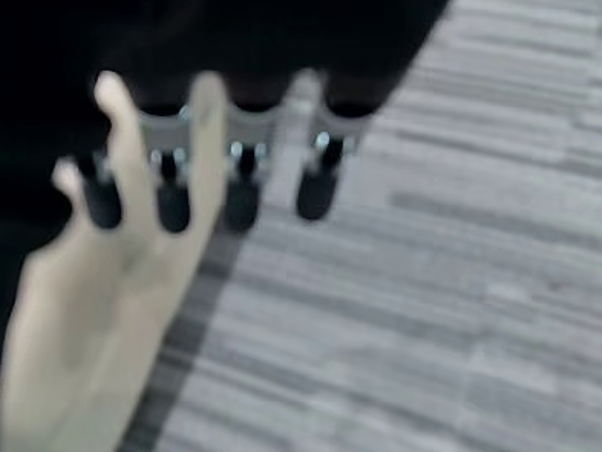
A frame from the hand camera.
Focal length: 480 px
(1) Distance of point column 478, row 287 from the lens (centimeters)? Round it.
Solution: Roughly 68 centimeters.
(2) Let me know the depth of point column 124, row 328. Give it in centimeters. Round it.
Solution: Roughly 48 centimeters.
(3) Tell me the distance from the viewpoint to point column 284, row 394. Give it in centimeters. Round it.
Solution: Roughly 61 centimeters.
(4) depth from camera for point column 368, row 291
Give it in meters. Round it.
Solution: Roughly 0.68 meters.
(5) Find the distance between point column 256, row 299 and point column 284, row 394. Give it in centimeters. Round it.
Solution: Roughly 14 centimeters.
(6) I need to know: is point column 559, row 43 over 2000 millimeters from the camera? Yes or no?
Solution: No.
